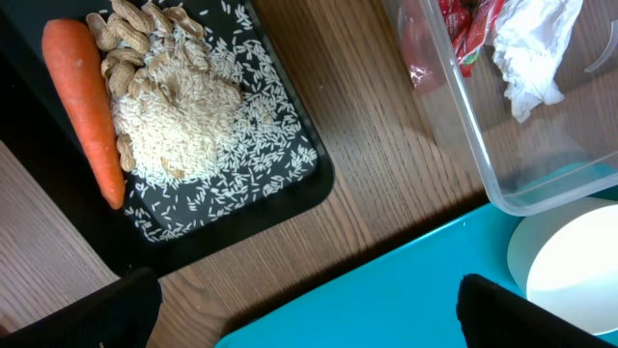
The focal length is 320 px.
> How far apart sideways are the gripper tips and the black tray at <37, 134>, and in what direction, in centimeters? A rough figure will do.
20 cm left.
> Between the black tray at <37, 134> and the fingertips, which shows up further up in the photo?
The black tray at <37, 134>.
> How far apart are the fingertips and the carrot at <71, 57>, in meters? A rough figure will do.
~0.21 m.
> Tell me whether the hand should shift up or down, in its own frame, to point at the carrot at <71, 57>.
Up.
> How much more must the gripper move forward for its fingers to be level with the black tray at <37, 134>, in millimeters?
~143 mm.
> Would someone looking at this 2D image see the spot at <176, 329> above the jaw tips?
No.
